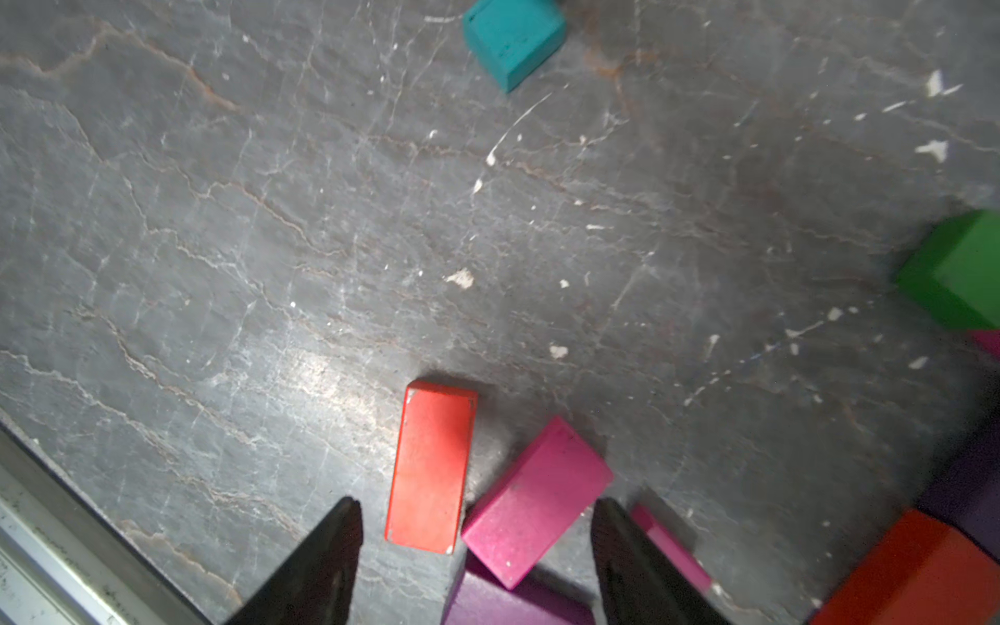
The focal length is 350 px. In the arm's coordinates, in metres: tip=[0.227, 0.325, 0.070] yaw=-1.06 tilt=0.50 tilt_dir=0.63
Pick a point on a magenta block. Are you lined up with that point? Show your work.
Magenta block: pixel (560, 476)
Spot straight below the gripper: (493, 442)
Offset right in the picture ~ 0.027 m
Offset up in the picture ~ -0.007 m
Picture right, in the arm's axes = (cos(yaw), sin(yaw)) = (cos(-1.06), sin(-1.06)) = (0.489, -0.872)
Picture up, in the arm's axes = (-sin(yaw), cos(yaw)) = (0.872, 0.489)
Move = offset right * picture right + offset up * picture up = 0.027 * (0.489, -0.872) + (-0.007) * (0.872, 0.489) = (0.007, -0.027) m
Goal = tip + move = (0.227, 0.325) + (0.007, -0.027) = (0.234, 0.298) m
Length of the move = sqrt(0.007**2 + (-0.027)**2) = 0.028 m
Lined up (within 0.02 m)? 0.028 >= 0.02, so no
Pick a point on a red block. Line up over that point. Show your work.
Red block: pixel (439, 409)
Spot straight below the gripper: (493, 442)
Offset right in the picture ~ -0.021 m
Offset up in the picture ~ 0.016 m
Picture right, in the arm's axes = (cos(yaw), sin(yaw)) = (cos(-1.06), sin(-1.06)) = (0.489, -0.872)
Picture up, in the arm's axes = (-sin(yaw), cos(yaw)) = (0.872, 0.489)
Move = offset right * picture right + offset up * picture up = -0.021 * (0.489, -0.872) + 0.016 * (0.872, 0.489) = (0.004, 0.026) m
Goal = tip + move = (0.227, 0.325) + (0.004, 0.026) = (0.231, 0.351) m
Length of the move = sqrt(0.004**2 + 0.026**2) = 0.026 m
Lined up before moving (within 0.02 m)? 0.026 >= 0.02, so no
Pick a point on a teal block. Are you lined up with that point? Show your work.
Teal block: pixel (515, 31)
Spot straight below the gripper: (493, 442)
Offset right in the picture ~ 0.010 m
Offset up in the picture ~ 0.154 m
Picture right, in the arm's axes = (cos(yaw), sin(yaw)) = (cos(-1.06), sin(-1.06)) = (0.489, -0.872)
Picture up, in the arm's axes = (-sin(yaw), cos(yaw)) = (0.872, 0.489)
Move = offset right * picture right + offset up * picture up = 0.010 * (0.489, -0.872) + 0.154 * (0.872, 0.489) = (0.139, 0.067) m
Goal = tip + move = (0.227, 0.325) + (0.139, 0.067) = (0.366, 0.392) m
Length of the move = sqrt(0.139**2 + 0.067**2) = 0.154 m
Lined up (within 0.02 m)? 0.154 >= 0.02, so no
